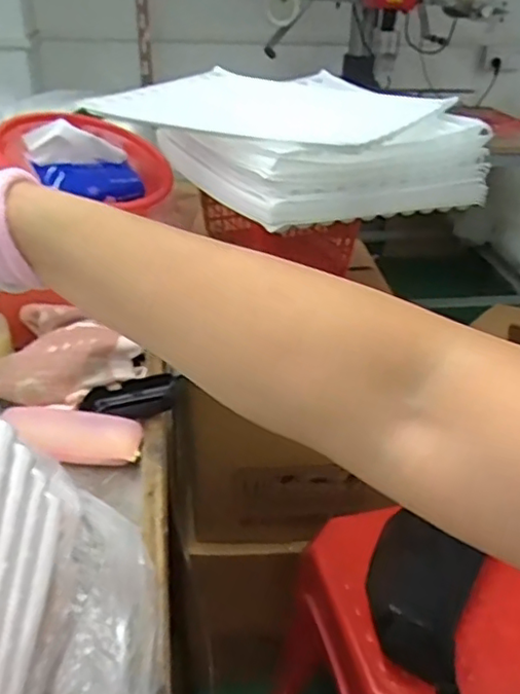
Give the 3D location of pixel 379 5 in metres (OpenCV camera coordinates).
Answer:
(0.353, -1.002, 1.860)

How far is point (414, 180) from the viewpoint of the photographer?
28.79 inches

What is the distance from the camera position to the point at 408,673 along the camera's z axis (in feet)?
2.176

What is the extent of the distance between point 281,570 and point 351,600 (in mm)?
270

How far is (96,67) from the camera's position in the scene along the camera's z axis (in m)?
1.893

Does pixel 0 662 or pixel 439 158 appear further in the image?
pixel 439 158

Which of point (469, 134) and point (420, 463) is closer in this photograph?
point (420, 463)

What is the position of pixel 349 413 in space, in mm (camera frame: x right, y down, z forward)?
(40, 29, 285)

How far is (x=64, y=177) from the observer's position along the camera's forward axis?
2.707 ft

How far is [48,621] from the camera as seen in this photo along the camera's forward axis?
19.69 inches

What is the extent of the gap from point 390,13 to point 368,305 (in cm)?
187.9

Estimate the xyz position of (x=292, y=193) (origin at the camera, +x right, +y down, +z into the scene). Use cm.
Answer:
(3.5, -16.3, 68.1)

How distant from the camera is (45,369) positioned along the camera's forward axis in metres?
0.733

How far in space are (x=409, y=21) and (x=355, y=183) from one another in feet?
4.784

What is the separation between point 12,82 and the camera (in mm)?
2078

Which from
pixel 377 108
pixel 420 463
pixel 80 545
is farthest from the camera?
pixel 377 108

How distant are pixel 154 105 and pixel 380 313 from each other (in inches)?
25.93

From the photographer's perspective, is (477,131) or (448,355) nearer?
(448,355)

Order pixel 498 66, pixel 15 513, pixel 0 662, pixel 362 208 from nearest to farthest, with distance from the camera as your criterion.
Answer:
pixel 0 662 → pixel 15 513 → pixel 362 208 → pixel 498 66

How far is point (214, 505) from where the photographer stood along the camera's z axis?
990mm

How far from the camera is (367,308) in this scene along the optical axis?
11.56 inches

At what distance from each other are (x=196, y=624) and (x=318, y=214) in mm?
706
